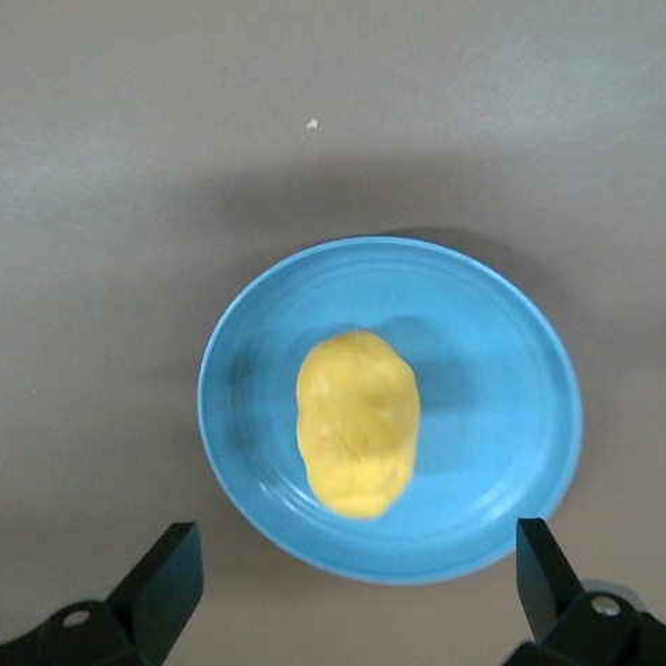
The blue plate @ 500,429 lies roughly 148 mm from the fingertips.
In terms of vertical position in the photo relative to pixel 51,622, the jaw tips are further up.
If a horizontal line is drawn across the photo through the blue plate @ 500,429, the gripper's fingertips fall below it.
